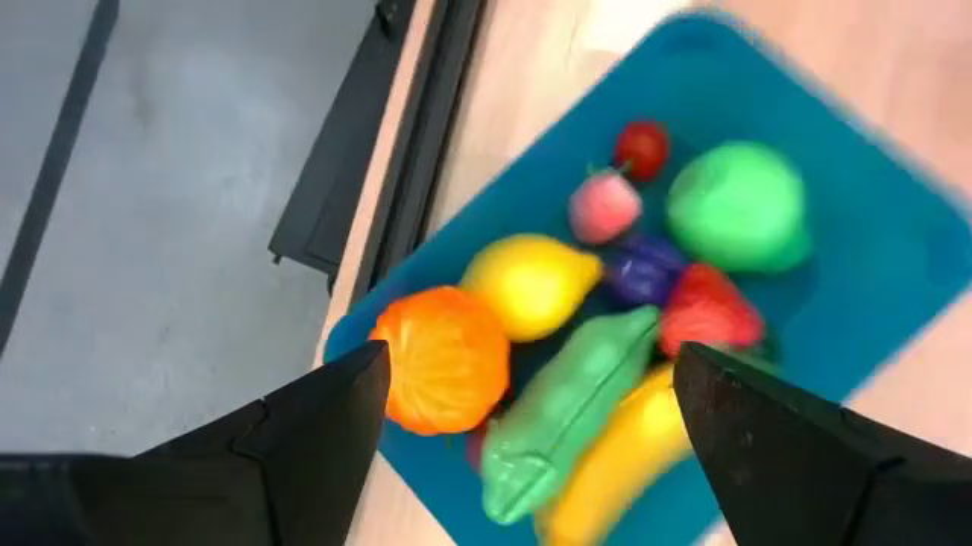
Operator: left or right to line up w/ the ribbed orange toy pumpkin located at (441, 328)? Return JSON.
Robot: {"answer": "left"}
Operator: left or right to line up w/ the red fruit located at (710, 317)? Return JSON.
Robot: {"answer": "right"}
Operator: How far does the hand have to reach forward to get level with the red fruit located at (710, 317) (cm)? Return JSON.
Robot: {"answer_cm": 5.0}
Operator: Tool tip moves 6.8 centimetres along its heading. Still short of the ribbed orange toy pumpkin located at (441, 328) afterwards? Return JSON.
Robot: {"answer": false}
